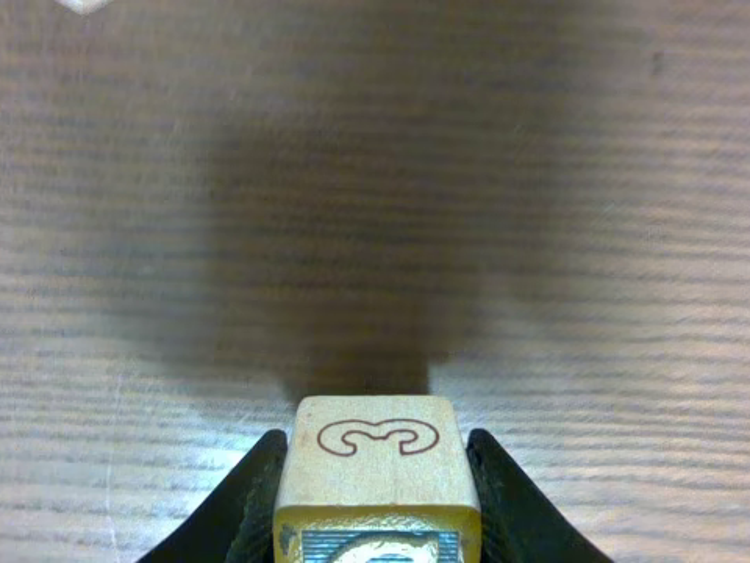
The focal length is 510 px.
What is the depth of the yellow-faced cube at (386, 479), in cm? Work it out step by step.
Physical size ≈ 2.9 cm
Opposite edges: (282, 479), (472, 479)
Size in the image = 472 - 282 = 190 px
Depth = focal length × physical size / size in the image = 510 × 2.9 / 190 = 7.8 cm
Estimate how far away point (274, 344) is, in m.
0.112
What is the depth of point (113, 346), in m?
0.110
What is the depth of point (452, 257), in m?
0.111
